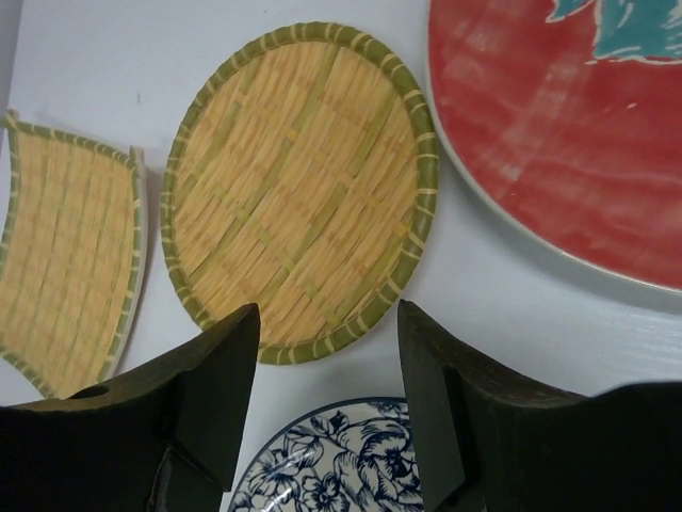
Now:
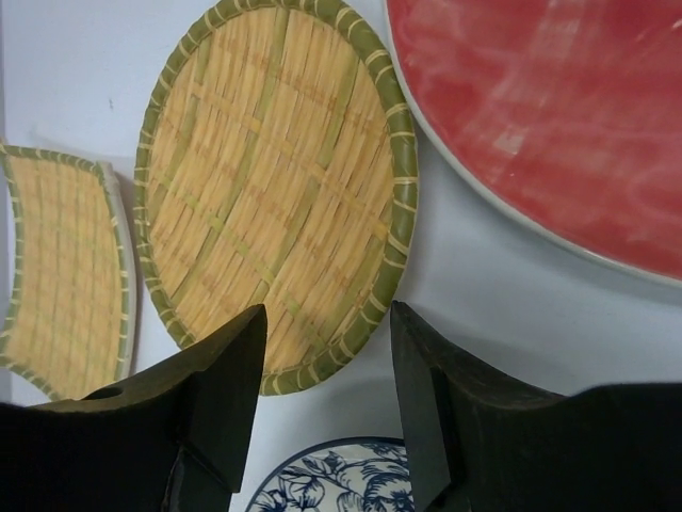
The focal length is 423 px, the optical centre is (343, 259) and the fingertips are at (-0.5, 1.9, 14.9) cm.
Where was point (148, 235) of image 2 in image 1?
[172, 218]
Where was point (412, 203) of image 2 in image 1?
[432, 209]
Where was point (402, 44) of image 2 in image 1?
[437, 88]
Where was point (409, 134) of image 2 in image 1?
[434, 157]
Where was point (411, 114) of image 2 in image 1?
[438, 142]
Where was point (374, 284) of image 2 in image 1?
[392, 272]
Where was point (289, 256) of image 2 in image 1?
[311, 247]
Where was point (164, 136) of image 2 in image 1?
[201, 132]
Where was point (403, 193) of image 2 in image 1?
[425, 201]
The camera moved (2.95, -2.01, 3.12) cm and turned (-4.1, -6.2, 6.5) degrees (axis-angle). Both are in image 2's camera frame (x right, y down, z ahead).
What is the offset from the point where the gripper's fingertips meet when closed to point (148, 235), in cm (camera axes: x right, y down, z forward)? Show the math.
In image 1: (172, 218)
Lens distortion: small
Without the rotation = (172, 218) rotated by (4.1, 6.2, -6.5) degrees = (217, 206)
Parallax in x = 217 - 148 = 69 px
Pixels from centre = 217 - 343 = -126 px
Depth = (focal length * move right - pixels from centre * move ahead) / parallax = (423 * 2.95 - (-126) * 3.12) / 69 = (1247.85 - (-393.12)) / 69 = 1640.97 / 69 = 23.8 cm
Right of the camera = (x - centre x) * depth / focal length = (148 - 343) * 23.8 / 423 = -11.0 cm
Down from the camera = (y - centre y) * depth / focal length = (235 - 259) * 23.8 / 423 = -1.4 cm
Offset = (right, down, depth) - fingertips = (-11.0, -1.4, 23.8) - (-0.5, 1.9, 14.9) = (-10.5, -3.3, 8.9) cm
Between the fingers? no
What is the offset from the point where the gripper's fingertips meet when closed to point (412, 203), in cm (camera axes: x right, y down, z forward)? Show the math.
In image 1: (432, 209)
Lens distortion: small
Without the rotation = (432, 209) rotated by (4.1, 6.2, -6.5) degrees = (474, 163)
Parallax in x = 474 - 412 = 62 px
Pixels from centre = 474 - 343 = 131 px
Depth = (focal length * move right - pixels from centre * move ahead) / parallax = (423 * 2.95 - 131 * 3.12) / 62 = (1247.85 - 408.72) / 62 = 839.13 / 62 = 13.5 cm
Right of the camera = (x - centre x) * depth / focal length = (412 - 343) * 13.5 / 423 = 2.2 cm
Down from the camera = (y - centre y) * depth / focal length = (203 - 259) * 13.5 / 423 = -1.8 cm
Offset = (right, down, depth) - fingertips = (2.2, -1.8, 13.5) - (-0.5, 1.9, 14.9) = (2.7, -3.7, -1.4) cm
Between the fingers? no
